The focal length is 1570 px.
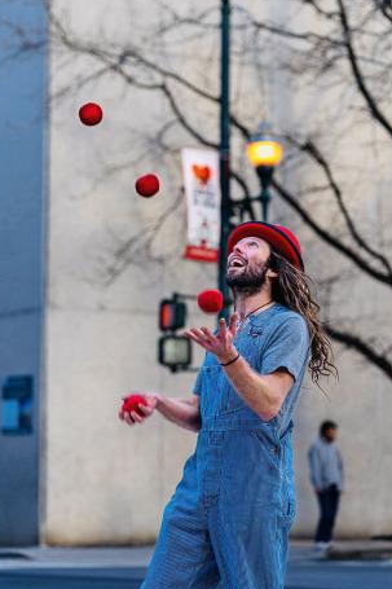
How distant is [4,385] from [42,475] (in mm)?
1526

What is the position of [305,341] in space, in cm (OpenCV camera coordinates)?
(35, 15, 501)

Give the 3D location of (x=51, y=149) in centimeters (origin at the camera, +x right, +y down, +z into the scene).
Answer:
(-204, -204, 2214)

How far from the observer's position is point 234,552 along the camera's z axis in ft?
16.0

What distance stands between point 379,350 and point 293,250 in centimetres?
2020

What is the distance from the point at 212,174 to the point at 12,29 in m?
4.31

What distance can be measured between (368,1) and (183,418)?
1867 cm

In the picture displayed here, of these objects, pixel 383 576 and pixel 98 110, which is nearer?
pixel 98 110

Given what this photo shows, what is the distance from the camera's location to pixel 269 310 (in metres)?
5.13

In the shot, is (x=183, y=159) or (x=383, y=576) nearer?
(x=383, y=576)

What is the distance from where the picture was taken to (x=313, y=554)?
20.4 metres

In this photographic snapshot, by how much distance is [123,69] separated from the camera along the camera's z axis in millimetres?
23420

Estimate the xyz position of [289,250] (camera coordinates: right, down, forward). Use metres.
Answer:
(0.31, -0.14, 5.18)

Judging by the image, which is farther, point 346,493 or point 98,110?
point 346,493

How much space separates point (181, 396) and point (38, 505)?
2.57 m

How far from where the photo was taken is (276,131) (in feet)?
80.3

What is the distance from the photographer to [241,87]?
24365 millimetres

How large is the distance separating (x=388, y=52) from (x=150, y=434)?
7.24 meters

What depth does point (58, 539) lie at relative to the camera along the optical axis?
863 inches

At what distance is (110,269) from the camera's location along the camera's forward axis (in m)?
22.5

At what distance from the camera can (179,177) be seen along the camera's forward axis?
2351 centimetres

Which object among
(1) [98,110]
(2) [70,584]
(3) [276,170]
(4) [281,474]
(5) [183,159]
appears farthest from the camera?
(3) [276,170]

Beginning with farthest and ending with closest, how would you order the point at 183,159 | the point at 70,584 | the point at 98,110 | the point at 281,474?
1. the point at 183,159
2. the point at 70,584
3. the point at 98,110
4. the point at 281,474
